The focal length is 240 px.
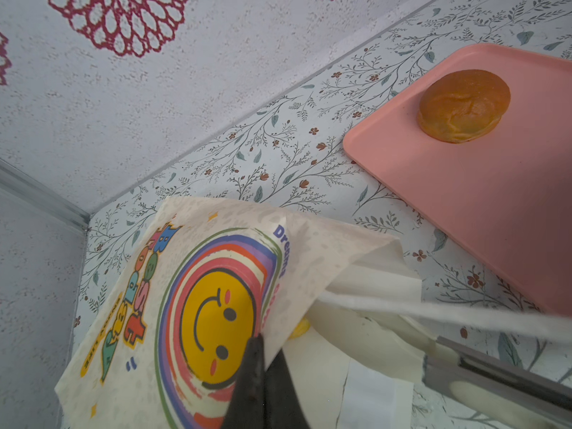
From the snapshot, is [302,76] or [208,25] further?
[302,76]

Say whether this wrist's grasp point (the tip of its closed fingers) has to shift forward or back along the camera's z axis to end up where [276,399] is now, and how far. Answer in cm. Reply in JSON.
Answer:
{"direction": "back", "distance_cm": 2.9}

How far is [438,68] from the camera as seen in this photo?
407 mm

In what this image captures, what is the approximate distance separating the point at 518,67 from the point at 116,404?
564mm

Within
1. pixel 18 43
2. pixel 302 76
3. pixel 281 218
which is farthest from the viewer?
pixel 302 76

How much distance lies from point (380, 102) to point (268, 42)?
0.25 meters

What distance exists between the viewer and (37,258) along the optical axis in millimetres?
423

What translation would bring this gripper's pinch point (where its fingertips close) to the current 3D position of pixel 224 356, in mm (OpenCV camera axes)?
(-16, 6, 7)

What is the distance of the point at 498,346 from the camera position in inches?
9.05

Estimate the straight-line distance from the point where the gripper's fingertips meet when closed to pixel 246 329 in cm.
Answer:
1.2

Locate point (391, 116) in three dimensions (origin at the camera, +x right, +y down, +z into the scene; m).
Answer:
(0.162, -0.144, 0.392)

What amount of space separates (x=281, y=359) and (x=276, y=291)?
0.090 ft

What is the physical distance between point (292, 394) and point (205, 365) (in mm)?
53

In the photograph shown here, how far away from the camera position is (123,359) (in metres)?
0.15

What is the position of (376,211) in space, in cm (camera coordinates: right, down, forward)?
(11.4, -0.4, 32.4)

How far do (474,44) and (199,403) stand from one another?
0.55 m

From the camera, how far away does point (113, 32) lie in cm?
36.2

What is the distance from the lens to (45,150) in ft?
1.39

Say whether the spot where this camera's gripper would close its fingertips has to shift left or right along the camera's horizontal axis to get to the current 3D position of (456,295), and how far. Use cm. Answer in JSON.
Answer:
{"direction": "right", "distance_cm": 17.6}

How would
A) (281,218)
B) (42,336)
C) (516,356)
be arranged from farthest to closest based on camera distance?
(42,336)
(516,356)
(281,218)

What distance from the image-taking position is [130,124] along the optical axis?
18.10 inches

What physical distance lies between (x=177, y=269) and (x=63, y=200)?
1.825ft

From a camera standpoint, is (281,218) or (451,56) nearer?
(281,218)

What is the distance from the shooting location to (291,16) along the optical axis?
464 millimetres

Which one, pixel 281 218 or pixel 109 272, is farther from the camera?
pixel 109 272

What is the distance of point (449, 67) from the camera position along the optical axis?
16.06 inches

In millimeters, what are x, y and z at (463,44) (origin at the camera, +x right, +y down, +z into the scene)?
(290, -262, 428)
